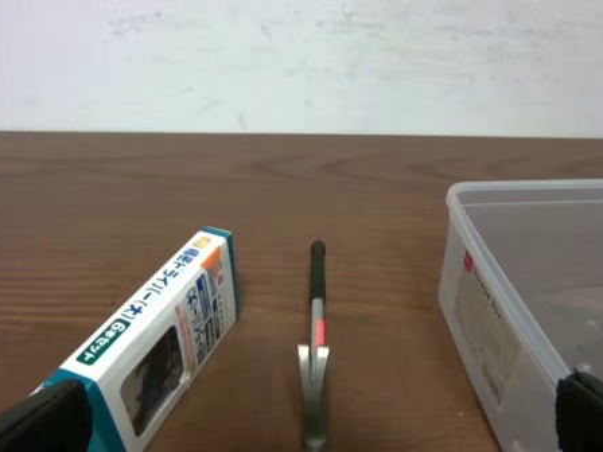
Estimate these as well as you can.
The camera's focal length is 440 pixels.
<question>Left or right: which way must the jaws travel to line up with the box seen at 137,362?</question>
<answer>Left.</answer>
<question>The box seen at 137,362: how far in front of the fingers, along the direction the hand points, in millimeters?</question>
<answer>97mm.</answer>
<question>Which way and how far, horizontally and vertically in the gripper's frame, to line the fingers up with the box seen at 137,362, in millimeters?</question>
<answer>Left 99mm, down 76mm.</answer>
